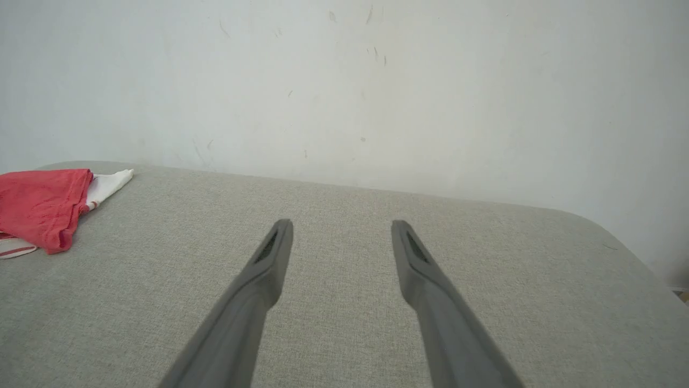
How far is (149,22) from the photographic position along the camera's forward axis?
495mm

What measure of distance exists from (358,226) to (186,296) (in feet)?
0.679

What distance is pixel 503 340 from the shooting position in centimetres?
23.4

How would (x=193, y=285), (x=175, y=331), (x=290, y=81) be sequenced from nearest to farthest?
(x=175, y=331), (x=193, y=285), (x=290, y=81)

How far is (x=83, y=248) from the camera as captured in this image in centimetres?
29.3

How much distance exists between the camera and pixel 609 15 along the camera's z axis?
15.38 inches

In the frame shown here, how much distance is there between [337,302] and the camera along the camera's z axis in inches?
10.05

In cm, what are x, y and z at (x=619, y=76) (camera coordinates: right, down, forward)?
(47.6, -19.8, 42.9)

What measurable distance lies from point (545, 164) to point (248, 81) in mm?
618

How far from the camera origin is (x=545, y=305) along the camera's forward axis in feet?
0.885

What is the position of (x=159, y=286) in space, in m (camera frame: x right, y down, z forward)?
(-0.178, 0.092, 0.258)

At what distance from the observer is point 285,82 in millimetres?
520

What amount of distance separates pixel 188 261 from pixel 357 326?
19.1cm

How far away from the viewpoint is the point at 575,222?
433mm

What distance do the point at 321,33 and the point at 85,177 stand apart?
444 millimetres

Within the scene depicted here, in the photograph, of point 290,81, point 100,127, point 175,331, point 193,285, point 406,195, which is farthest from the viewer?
point 100,127

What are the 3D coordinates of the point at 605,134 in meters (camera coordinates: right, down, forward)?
(0.496, -0.109, 0.480)

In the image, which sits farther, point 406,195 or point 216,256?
point 406,195

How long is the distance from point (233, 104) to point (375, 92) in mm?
296

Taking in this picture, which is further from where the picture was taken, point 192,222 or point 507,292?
point 192,222

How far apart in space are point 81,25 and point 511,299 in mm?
870

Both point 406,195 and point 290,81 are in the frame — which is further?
point 290,81

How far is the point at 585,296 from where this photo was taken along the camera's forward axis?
0.936 feet
